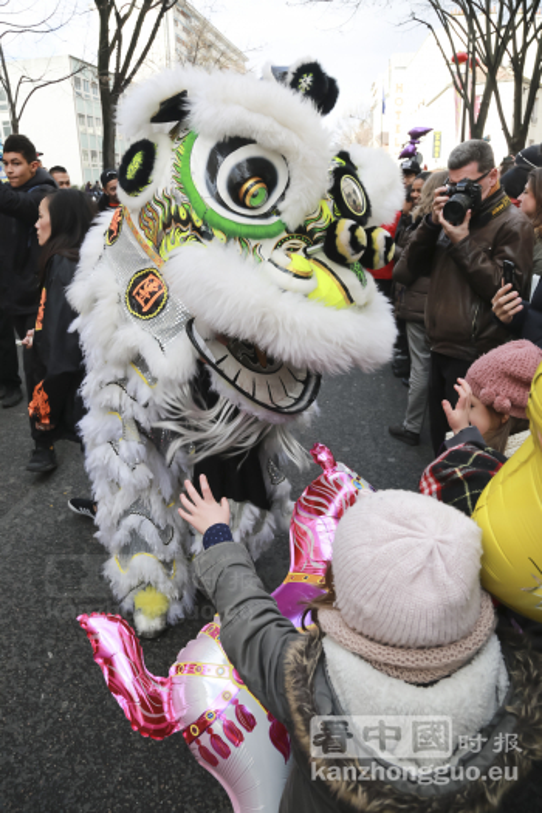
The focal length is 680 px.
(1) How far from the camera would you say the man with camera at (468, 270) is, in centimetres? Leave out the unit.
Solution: 274.2
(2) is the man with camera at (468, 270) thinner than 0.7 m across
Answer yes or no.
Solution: Yes
